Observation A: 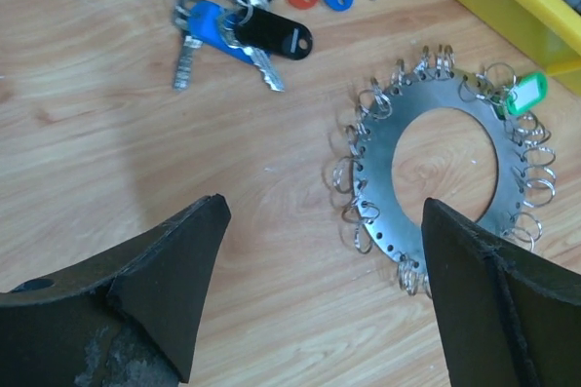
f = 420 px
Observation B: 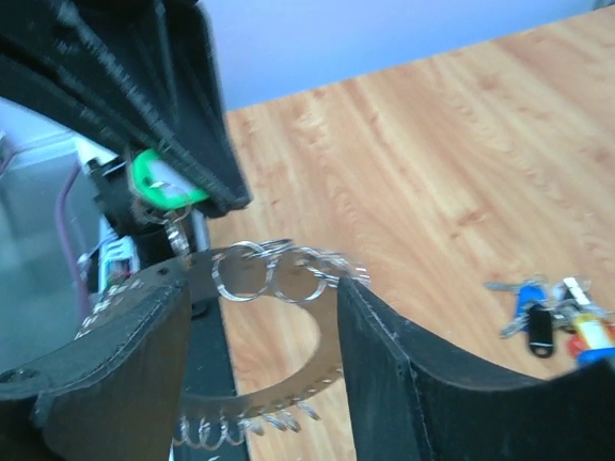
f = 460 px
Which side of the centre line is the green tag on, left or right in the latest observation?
Left.
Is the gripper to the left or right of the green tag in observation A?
Left.
